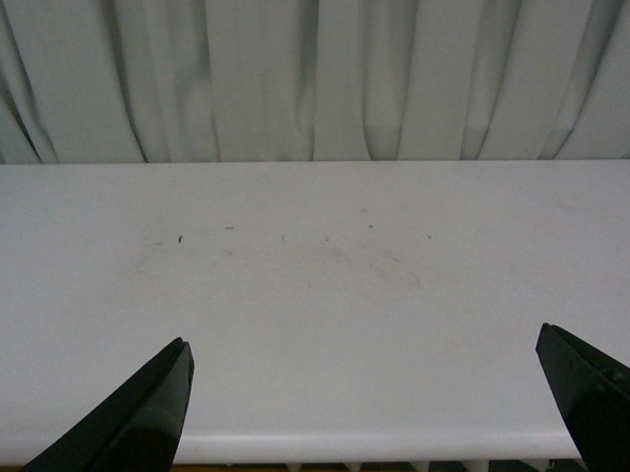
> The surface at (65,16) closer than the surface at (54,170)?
yes
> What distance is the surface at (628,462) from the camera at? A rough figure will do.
roughly 3 inches
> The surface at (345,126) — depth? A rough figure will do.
roughly 24 inches
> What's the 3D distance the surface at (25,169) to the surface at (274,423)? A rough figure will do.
roughly 24 inches
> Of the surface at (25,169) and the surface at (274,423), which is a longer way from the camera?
the surface at (25,169)
